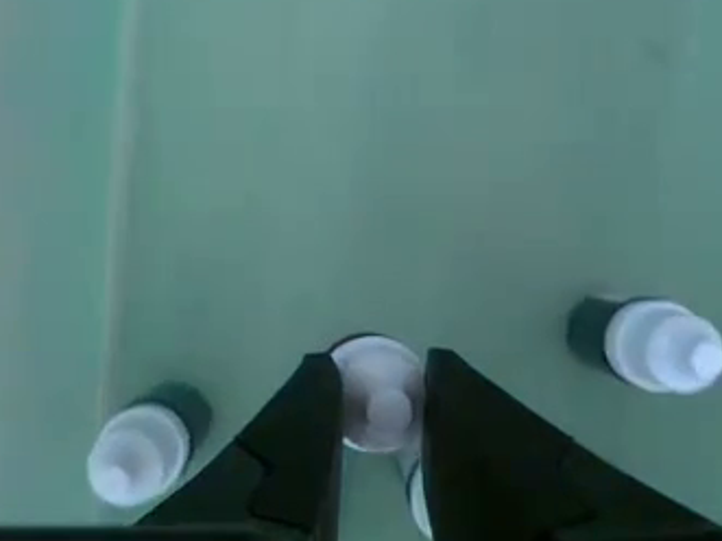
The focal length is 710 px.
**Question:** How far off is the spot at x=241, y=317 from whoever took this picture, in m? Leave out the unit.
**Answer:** 0.172

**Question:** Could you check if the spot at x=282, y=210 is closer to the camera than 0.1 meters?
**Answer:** No

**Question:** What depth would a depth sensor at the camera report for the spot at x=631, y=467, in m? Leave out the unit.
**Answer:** 0.173

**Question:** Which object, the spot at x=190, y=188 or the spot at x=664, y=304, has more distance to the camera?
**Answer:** spot at x=190, y=188

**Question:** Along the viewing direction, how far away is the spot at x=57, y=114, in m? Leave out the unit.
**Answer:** 0.172

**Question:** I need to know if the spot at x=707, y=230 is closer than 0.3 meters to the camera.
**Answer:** Yes

